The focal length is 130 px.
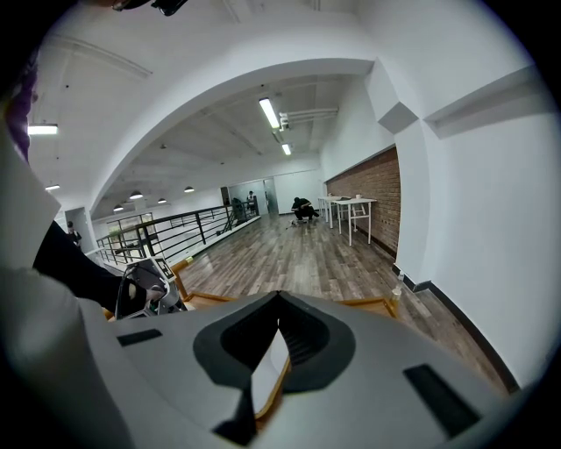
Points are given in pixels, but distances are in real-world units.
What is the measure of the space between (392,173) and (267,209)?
159.79 inches

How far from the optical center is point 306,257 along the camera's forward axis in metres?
1.978

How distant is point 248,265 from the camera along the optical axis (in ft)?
6.615

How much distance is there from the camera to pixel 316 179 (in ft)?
15.894

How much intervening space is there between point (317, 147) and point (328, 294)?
210.99 inches

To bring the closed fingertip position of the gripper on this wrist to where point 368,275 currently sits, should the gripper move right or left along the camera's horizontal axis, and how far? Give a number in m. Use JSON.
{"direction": "right", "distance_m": 1.006}

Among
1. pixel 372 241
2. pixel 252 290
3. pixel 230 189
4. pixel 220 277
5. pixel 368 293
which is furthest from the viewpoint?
pixel 230 189

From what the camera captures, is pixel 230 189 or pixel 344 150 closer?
pixel 344 150

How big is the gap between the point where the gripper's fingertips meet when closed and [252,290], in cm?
149.3

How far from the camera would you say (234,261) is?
2.209m

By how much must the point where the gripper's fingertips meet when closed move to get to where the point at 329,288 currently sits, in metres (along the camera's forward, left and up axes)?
(1.120, -0.516, -0.580)

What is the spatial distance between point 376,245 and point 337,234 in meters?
0.896

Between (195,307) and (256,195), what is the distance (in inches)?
189.41

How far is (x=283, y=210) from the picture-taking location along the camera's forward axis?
4972mm

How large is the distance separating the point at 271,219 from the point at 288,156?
2.545 meters

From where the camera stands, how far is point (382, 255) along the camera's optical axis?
61.20 inches

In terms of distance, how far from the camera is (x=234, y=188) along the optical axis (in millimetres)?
4902

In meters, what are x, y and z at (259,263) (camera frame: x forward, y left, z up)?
(2.024, 0.301, -0.579)

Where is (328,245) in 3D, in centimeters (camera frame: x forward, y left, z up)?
(227.0, -87.9, -33.0)

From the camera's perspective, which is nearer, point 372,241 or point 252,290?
point 252,290

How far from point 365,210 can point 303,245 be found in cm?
132.5

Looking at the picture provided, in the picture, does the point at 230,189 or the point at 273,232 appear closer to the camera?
the point at 273,232

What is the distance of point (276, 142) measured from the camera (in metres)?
4.242

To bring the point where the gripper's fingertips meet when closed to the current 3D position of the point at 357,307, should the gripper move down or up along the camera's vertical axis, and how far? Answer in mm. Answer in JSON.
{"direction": "down", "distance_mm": 159}

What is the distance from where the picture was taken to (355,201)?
2.039 meters

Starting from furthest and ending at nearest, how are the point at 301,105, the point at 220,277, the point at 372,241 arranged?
the point at 301,105, the point at 372,241, the point at 220,277

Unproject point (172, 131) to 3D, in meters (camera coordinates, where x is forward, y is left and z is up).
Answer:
(2.247, 2.571, 2.304)
